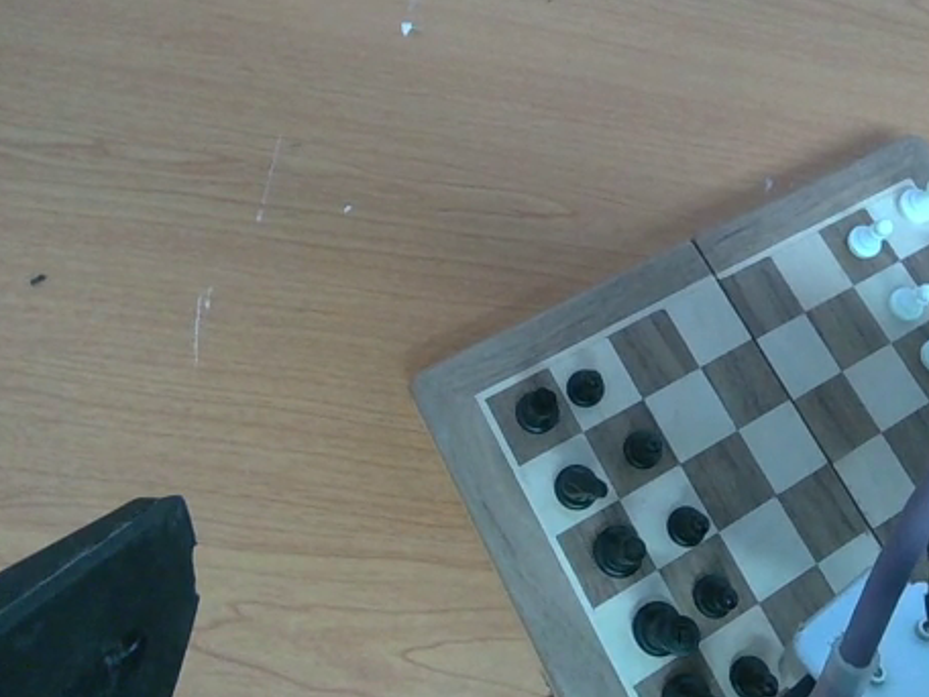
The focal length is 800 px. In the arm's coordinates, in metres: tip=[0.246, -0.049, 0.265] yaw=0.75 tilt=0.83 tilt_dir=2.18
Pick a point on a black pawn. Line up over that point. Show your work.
Black pawn: pixel (661, 632)
Going straight down, the gripper lands at: (474, 576)
Error right in the image ~ 0.067 m
Error up in the image ~ -0.020 m
Image right, in the arm's axes = (cos(yaw), sin(yaw)) = (cos(0.75), sin(0.75)) = (0.732, 0.682)
Image up, in the arm's axes = (-sin(yaw), cos(yaw)) = (-0.682, 0.732)
Move = error right * image right + error up * image up = 0.067 * (0.732, 0.682) + (-0.020) * (-0.682, 0.732) = (0.063, 0.031) m
Target = tip + move = (0.246, -0.049) + (0.063, 0.031) = (0.309, -0.018) m
Length of the move = sqrt(0.063**2 + 0.031**2) = 0.070 m
Lined up before moving (within 0.02 m)? 0.070 >= 0.02, so no
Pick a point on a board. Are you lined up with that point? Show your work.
Board: pixel (752, 347)
Going straight down, the gripper lands at: (474, 576)
Error right in the image ~ 0.118 m
Error up in the image ~ 0.093 m
Image right, in the arm's axes = (cos(yaw), sin(yaw)) = (cos(0.75), sin(0.75)) = (0.732, 0.682)
Image up, in the arm's axes = (-sin(yaw), cos(yaw)) = (-0.682, 0.732)
Move = error right * image right + error up * image up = 0.118 * (0.732, 0.682) + 0.093 * (-0.682, 0.732) = (0.023, 0.149) m
Target = tip + move = (0.246, -0.049) + (0.023, 0.149) = (0.269, 0.100) m
Length of the move = sqrt(0.023**2 + 0.149**2) = 0.151 m
Lined up (within 0.02 m)? 0.151 >= 0.02, so no
